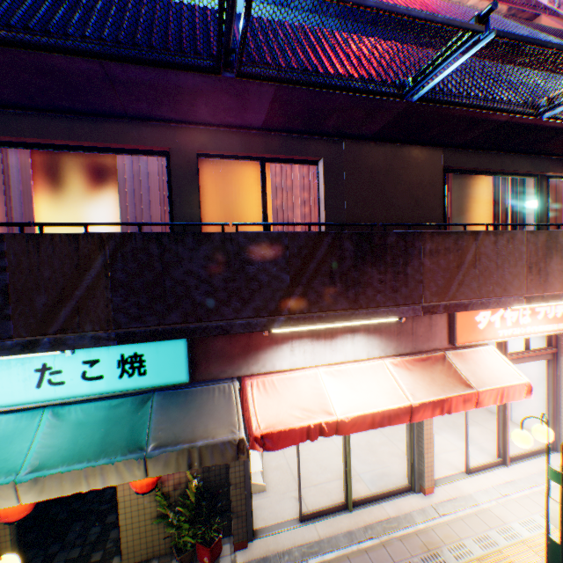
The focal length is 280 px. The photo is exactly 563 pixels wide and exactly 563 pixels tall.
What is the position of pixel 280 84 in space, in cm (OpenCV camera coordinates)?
(-2, -242, 347)

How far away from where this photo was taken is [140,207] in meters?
4.59

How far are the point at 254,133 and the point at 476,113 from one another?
3.55 m

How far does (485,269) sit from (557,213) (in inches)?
195

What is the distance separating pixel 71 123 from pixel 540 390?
12.1 meters

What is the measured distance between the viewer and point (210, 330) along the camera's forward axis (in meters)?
3.34

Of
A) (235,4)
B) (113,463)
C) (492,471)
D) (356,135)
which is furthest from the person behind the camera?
(492,471)

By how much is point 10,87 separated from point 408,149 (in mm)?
6124

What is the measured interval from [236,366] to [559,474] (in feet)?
17.2

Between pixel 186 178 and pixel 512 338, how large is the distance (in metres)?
7.08

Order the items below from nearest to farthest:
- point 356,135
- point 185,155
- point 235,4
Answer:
point 235,4
point 185,155
point 356,135

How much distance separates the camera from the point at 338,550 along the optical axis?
4.92 metres

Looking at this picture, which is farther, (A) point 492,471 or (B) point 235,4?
(A) point 492,471

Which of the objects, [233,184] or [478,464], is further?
[478,464]

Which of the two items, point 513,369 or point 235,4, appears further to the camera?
point 513,369

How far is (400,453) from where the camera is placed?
24.2 ft

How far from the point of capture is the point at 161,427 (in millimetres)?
3793

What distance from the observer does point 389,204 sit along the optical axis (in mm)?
5406

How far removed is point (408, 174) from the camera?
18.0 ft

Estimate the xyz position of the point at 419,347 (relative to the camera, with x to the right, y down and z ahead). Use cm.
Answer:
(264, 126, 541)

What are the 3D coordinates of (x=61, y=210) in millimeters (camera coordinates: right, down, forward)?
(-3449, -1108, 4406)

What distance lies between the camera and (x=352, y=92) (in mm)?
3713

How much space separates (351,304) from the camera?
3787mm
